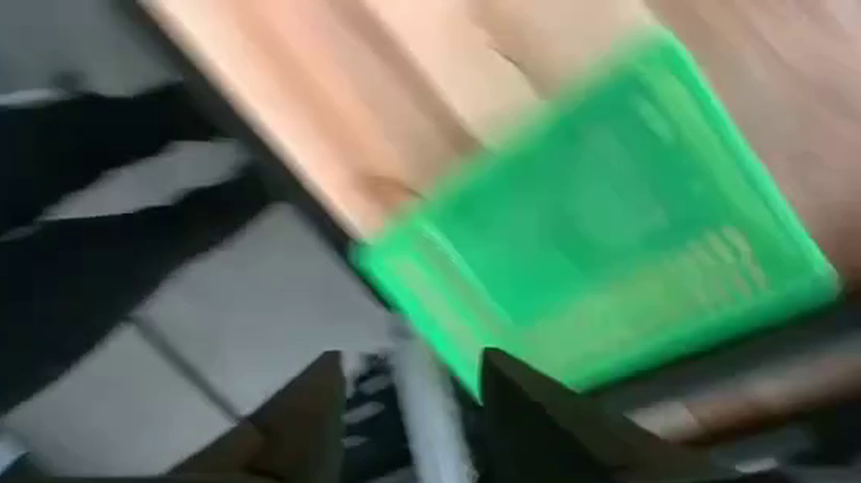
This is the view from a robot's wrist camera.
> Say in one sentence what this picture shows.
It is a blurry, tilted view past dark gripper fingers of a green plastic container on a wooden surface above a grey tiled floor.
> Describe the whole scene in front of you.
The view is blurry and tilted, with a bright green, rectangular plastic container on a wooden surface with a dark edge. Beyond that edge is a grey tiled floor with dark shapes that look like someone's legs. Dark gripper fingers reach in from the bottom of the view.
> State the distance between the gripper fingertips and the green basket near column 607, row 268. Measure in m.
Looks like 0.188 m.
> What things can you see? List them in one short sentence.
A green plastic container, a wooden surface, grey floor tiles, dark gripper fingers and what look like someone's dark-clothed legs.
